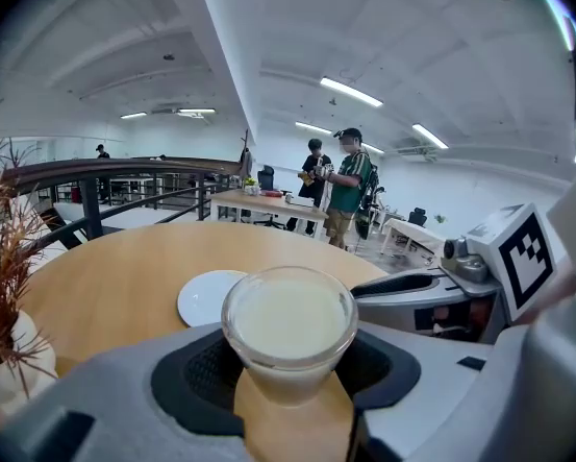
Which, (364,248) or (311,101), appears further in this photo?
(311,101)

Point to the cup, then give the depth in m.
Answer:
(289, 322), 0.064 m

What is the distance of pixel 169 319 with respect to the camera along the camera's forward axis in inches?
6.86

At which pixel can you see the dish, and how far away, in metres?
(207, 297), 0.225 metres

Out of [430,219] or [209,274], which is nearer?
[209,274]

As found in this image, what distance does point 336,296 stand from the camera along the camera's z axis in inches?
2.88

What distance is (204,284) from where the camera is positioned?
0.253 m

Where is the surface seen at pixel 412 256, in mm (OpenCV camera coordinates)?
(3210, 596, 3378)

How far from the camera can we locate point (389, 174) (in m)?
5.887

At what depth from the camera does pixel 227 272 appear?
302 mm

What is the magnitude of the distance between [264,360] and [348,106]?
540.2cm

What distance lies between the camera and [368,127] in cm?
453.6

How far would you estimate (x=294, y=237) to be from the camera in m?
0.624

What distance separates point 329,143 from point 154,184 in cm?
574.6

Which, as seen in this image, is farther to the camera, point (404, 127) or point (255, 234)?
point (404, 127)

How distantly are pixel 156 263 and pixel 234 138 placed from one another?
6.438m

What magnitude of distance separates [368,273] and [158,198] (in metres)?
1.215

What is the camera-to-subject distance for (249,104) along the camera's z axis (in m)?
2.755

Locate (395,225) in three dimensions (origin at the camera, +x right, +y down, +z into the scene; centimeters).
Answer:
(204.4, -12.5, 266.8)
